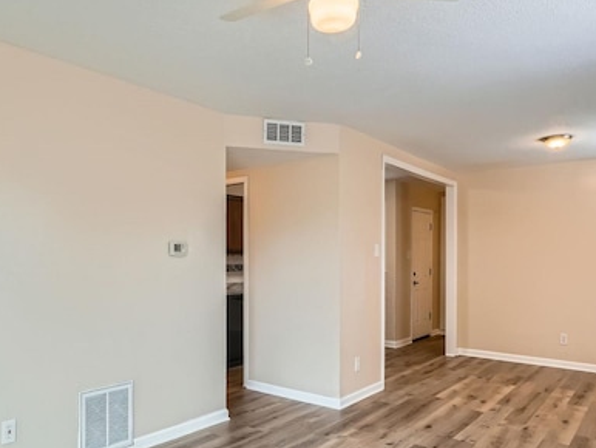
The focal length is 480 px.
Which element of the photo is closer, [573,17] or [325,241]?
[573,17]

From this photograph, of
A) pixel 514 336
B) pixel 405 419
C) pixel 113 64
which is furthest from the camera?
pixel 514 336

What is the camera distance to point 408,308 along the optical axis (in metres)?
7.23

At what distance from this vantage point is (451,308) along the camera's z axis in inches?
256

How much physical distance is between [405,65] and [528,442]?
8.83 feet

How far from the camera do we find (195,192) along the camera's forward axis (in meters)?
3.55

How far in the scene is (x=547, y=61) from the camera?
287 centimetres

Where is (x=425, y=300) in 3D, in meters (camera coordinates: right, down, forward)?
(2.01, 1.24, 7.76)

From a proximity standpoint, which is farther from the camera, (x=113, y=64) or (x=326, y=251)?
(x=326, y=251)

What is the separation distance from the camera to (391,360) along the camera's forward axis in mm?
5990

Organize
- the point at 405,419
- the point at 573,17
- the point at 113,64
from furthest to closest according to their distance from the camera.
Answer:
the point at 405,419 > the point at 113,64 > the point at 573,17

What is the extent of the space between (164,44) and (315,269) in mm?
2346

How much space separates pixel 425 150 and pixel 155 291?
3280 millimetres

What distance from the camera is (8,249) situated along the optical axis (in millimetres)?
2478

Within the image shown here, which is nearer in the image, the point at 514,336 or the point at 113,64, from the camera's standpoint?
the point at 113,64

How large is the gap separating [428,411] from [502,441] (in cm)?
72

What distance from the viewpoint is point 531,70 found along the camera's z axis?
3.00m

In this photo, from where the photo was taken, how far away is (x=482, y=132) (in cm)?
444

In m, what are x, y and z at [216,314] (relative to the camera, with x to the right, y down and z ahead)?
(-0.64, 0.72, 3.69)

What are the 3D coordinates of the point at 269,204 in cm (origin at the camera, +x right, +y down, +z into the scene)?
(-29, -18, 462)

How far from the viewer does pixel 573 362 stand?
225 inches

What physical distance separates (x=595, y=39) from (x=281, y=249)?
2.78m

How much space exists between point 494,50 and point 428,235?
543cm
